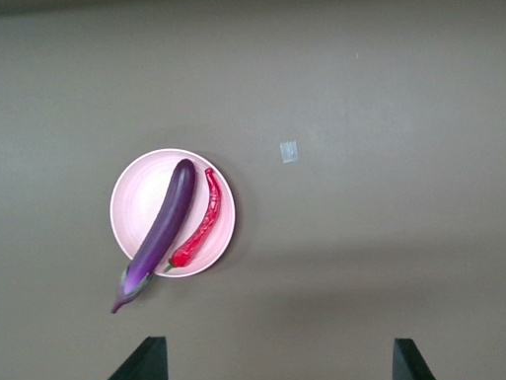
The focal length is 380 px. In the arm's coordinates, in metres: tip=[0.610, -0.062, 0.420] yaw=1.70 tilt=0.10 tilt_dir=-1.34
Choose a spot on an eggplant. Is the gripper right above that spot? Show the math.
Eggplant: pixel (164, 226)
Where the gripper would land: (326, 214)
Offset right in the picture ≈ -0.234 m
Offset up in the picture ≈ -0.008 m
Picture right, in the arm's axes = (cos(yaw), sin(yaw)) = (cos(1.70), sin(1.70)) = (-0.129, 0.992)
Picture up, in the arm's axes = (-sin(yaw), cos(yaw)) = (-0.992, -0.129)
Move = offset right × picture right + offset up × picture up = -0.234 × (-0.129, 0.992) + (-0.008) × (-0.992, -0.129) = (0.038, -0.231) m
Goal = tip + move = (0.610, -0.062) + (0.038, -0.231) = (0.648, -0.293) m
Distance to move = √(0.038² + (-0.231)²) = 0.234 m
Lined up (within 0.02 m)? 0.234 ≥ 0.02, so no
